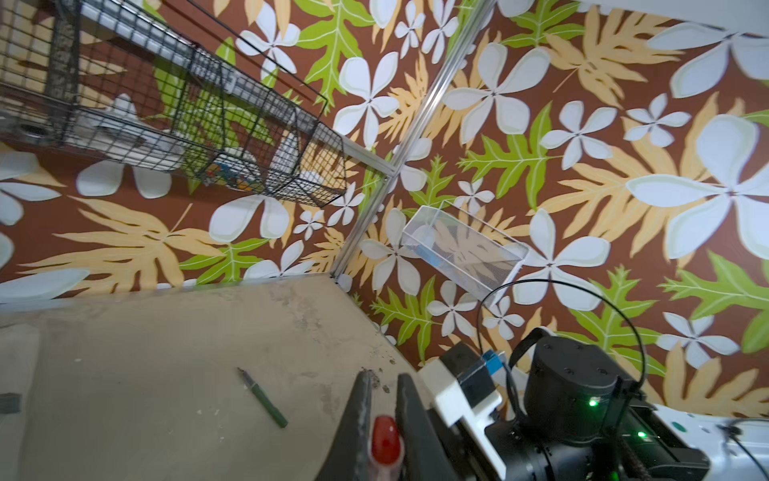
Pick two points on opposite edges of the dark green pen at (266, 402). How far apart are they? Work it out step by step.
Real span ≈ 12.2 cm
Opposite edges: (238, 367), (285, 426)
Span in pixels = sqrt((285 - 238)^2 + (426 - 367)^2) = 75 px
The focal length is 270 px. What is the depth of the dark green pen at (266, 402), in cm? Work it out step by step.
Distance from the camera = focal length * real span / span in pixels = 270 * 12.2 / 75 = 43.9 cm
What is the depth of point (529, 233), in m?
0.663
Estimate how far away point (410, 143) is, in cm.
83.6
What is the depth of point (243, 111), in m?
0.451
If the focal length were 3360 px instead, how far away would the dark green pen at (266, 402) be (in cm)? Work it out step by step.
Distance from the camera = focal length * real span / span in pixels = 3360 * 12.2 / 75 = 546.6 cm
